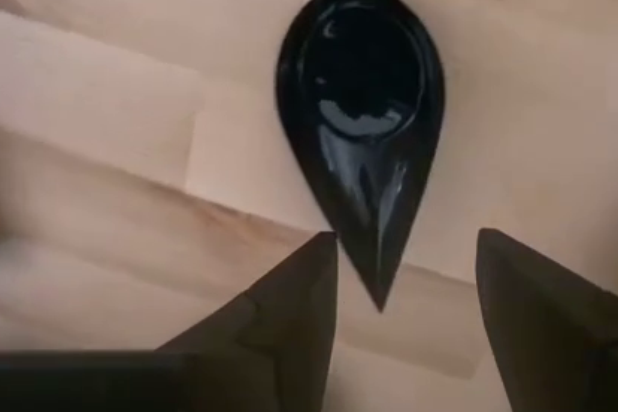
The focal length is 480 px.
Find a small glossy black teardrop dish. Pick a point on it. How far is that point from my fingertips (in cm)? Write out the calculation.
Where the fingertips would meet: at (411, 250), depth ≈ 10.9 cm
Small glossy black teardrop dish: at (360, 82), depth ≈ 13.8 cm
Ahead = object depth - fingertip depth = 13.8 - 10.9 = 2.9 cm
Right of the fingertips ≈ -1.2 cm
Down from the fingertips ≈ -4.3 cm
Total distance = √(ahead² + right² + down²) = √(2.9² + (-1.2)² + (-4.3)²) = 5.3 cm
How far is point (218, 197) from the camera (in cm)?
17.3
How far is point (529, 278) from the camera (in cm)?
8.0
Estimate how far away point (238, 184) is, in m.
0.170
